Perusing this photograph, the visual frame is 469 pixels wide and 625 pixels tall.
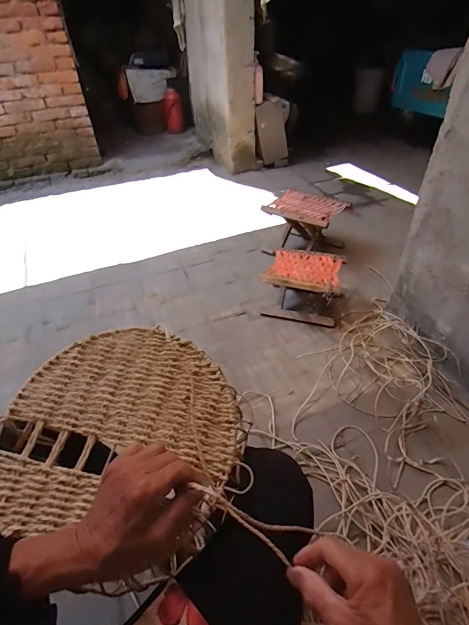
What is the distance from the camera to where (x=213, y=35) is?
2297 mm

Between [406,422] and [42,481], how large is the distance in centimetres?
94.2

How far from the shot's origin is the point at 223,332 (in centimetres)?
134.4

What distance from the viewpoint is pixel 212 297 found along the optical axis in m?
1.496

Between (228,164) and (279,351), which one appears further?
(228,164)

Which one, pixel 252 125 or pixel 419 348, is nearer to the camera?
pixel 419 348

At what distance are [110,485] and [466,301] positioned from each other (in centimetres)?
105.5

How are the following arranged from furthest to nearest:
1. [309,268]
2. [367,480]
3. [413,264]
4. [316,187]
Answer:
[316,187]
[309,268]
[413,264]
[367,480]

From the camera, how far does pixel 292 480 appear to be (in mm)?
448

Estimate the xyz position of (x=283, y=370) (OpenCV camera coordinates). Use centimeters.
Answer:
(16.6, 19.6, 119.7)

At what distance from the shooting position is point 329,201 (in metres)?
1.627

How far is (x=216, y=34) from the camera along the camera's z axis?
88.98 inches

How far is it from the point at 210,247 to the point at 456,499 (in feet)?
4.510

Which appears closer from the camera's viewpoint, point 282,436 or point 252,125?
point 282,436

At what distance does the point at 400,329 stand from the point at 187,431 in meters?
1.024

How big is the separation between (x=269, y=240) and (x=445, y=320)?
91.7cm

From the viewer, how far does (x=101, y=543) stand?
310 mm

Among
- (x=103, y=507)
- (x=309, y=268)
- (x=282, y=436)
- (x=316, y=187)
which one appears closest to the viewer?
(x=103, y=507)

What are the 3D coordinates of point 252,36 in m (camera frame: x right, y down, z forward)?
(0.107, -1.663, 2.120)

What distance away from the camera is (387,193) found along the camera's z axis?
2315 millimetres

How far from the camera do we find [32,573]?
0.289 metres

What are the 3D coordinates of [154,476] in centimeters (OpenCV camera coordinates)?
(-7.6, 15.6, 33.3)

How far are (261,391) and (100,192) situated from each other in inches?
81.50
